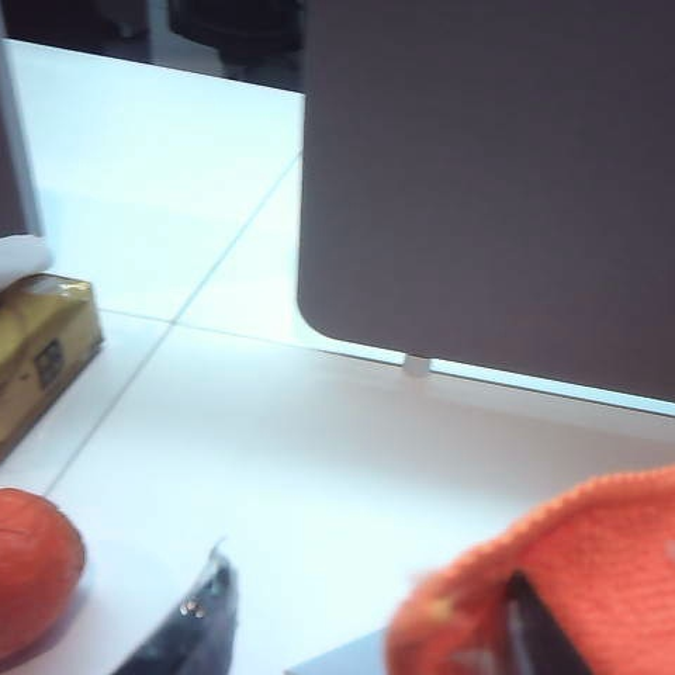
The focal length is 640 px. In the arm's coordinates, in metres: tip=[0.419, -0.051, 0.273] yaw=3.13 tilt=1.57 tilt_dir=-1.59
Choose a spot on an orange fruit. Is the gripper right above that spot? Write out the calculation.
Orange fruit: pixel (27, 551)
Going straight down, the gripper lands: below the picture
Error right in the picture ~ -0.139 m
Error up in the picture ~ 0.127 m
Picture right, in the arm's axes = (cos(yaw), sin(yaw)) = (cos(3.13), sin(3.13)) = (-1.000, 0.012)
Picture up, in the arm's axes = (-sin(yaw), cos(yaw)) = (-0.012, -1.000)
Move = error right * picture right + error up * picture up = -0.139 * (-1.000, 0.012) + 0.127 * (-0.012, -1.000) = (0.137, -0.129) m
Target = tip + move = (0.419, -0.051) + (0.137, -0.129) = (0.556, -0.180) m
Length of the move = sqrt(0.137**2 + (-0.129)**2) = 0.188 m
Lined up (within 0.02 m)? 0.188 >= 0.02, so no
